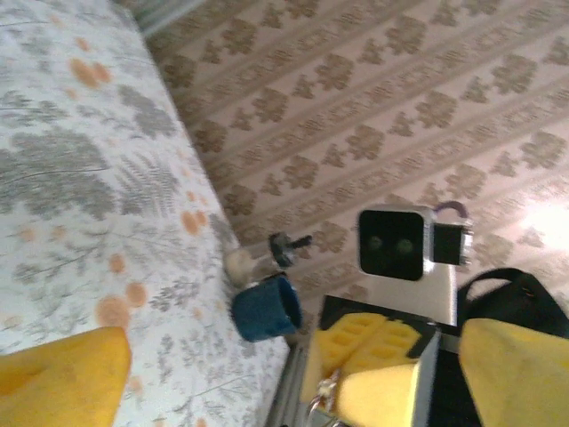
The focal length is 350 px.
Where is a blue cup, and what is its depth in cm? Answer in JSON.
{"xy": [265, 310], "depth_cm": 51.7}
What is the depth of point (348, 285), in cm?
69.6
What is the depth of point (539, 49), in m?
0.573
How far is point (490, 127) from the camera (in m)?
0.606
